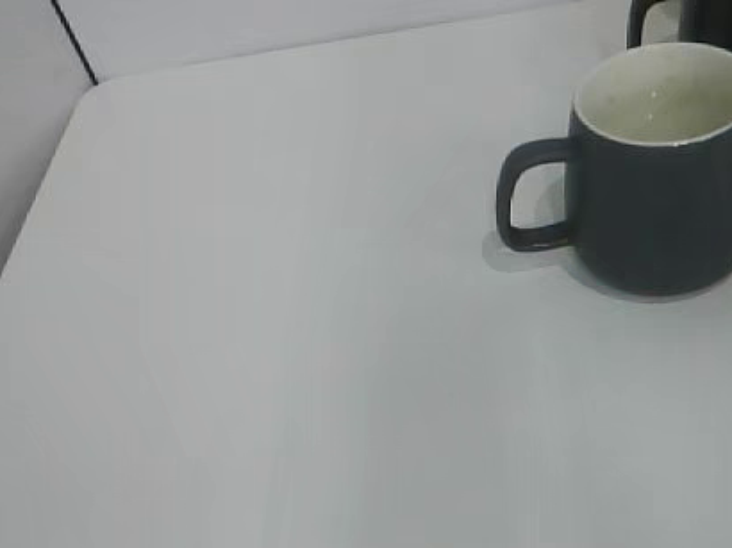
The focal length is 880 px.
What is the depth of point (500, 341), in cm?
39.9
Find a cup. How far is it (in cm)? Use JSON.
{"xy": [663, 150], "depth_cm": 35.2}
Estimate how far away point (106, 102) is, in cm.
59.4
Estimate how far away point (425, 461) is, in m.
0.359
